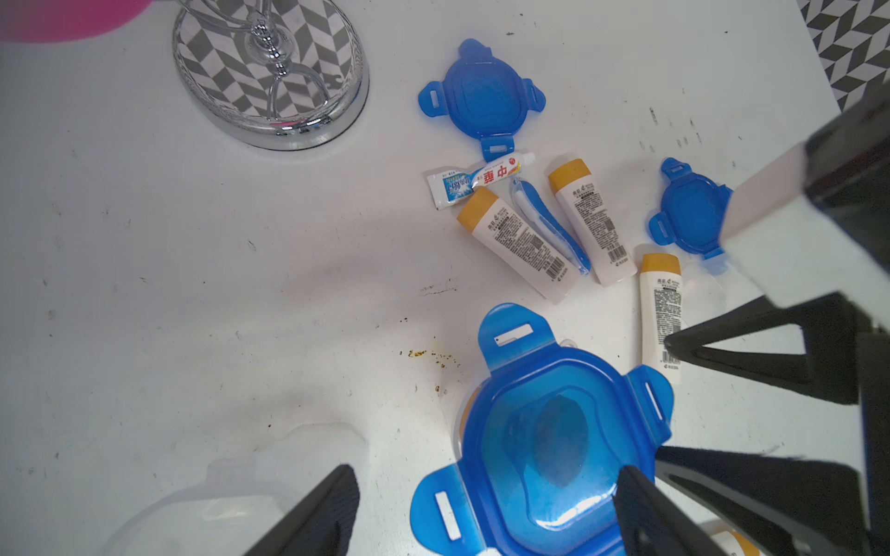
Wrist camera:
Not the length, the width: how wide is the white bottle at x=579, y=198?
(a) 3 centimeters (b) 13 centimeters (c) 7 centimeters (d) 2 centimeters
(a) 3 centimeters

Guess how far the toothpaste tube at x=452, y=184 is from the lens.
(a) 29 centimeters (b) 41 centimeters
(a) 29 centimeters

